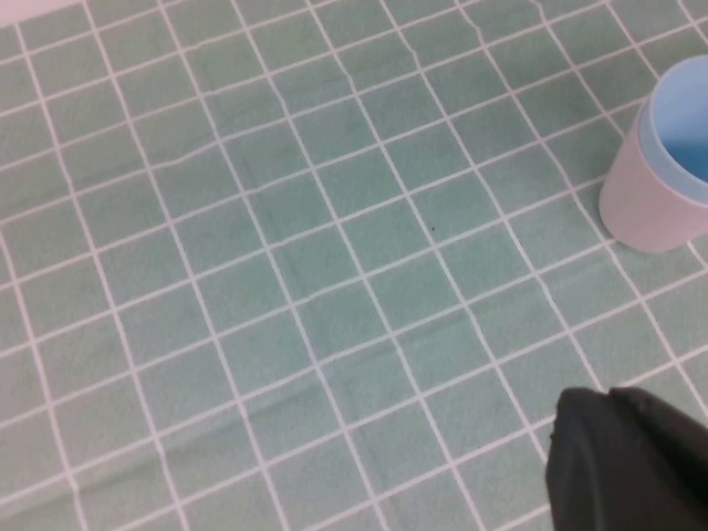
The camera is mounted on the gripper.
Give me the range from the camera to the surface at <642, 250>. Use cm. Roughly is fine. 40 centimetres
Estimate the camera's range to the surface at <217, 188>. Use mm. 437 millimetres
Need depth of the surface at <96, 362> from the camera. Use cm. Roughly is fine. 39 centimetres
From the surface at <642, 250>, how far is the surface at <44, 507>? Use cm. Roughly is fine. 36 centimetres
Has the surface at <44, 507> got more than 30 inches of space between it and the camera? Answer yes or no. no
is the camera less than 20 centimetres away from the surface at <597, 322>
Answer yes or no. no
